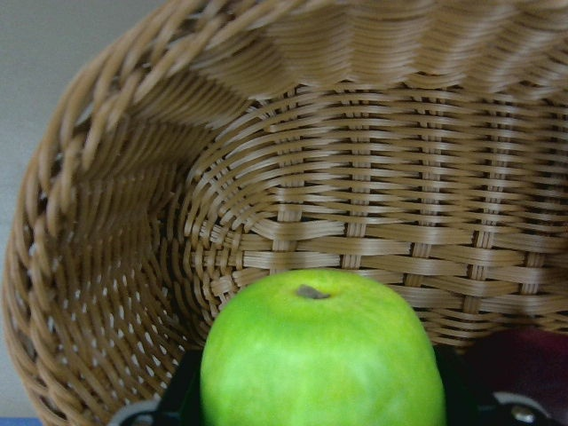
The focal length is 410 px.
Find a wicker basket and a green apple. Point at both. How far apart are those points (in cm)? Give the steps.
Wicker basket: at (247, 139), depth ≈ 18.5 cm
Green apple: at (312, 346), depth ≈ 12.1 cm
Gap in the image plane ≈ 7.6 cm
Depth gap = 18.5 - 12.1 = 6.4 cm
Straight-line distance = √(gap in the image plane² + depth gap²) = √(7.6² + 6.4²) = 9.9 cm
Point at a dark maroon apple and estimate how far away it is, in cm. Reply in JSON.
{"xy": [524, 361], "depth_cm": 18.3}
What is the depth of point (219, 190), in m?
0.189
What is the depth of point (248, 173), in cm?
18.9
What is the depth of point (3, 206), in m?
0.191
